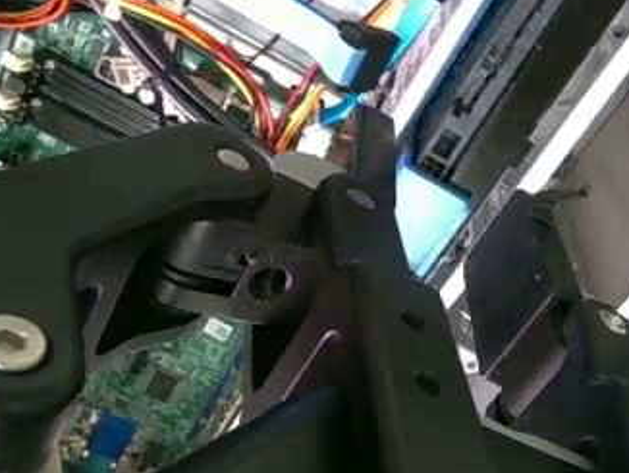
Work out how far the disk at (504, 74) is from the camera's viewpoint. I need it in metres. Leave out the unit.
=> 0.188
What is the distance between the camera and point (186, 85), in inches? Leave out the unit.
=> 11.1
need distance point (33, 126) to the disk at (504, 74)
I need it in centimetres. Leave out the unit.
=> 24.8
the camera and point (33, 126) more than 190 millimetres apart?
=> Yes.
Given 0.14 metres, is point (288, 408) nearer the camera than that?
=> Yes.
